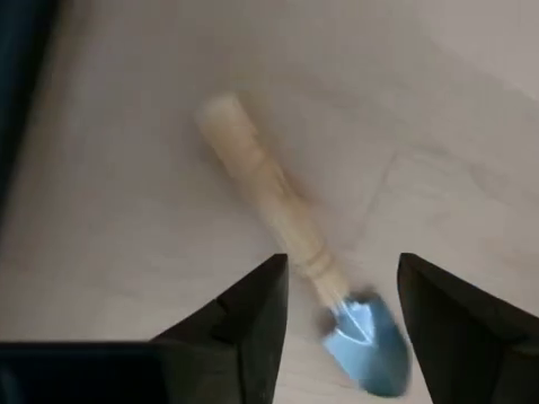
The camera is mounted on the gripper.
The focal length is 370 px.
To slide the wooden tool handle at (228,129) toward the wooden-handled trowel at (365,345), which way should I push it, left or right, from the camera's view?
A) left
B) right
B

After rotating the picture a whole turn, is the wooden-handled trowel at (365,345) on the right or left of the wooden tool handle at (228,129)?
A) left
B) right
B

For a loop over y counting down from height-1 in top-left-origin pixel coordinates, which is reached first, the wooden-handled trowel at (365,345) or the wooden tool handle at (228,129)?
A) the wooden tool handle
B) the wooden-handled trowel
B

